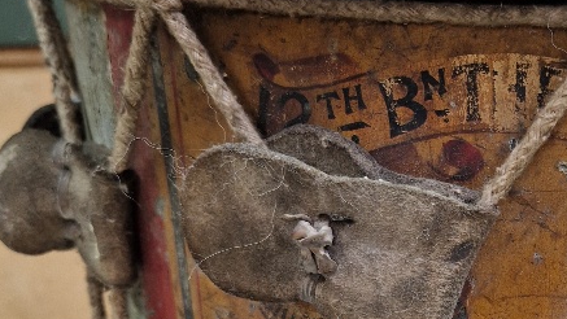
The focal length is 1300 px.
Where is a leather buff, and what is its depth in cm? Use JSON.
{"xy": [334, 232], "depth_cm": 48.6}
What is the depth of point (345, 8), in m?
0.459
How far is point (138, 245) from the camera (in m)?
0.577
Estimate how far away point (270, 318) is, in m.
0.531
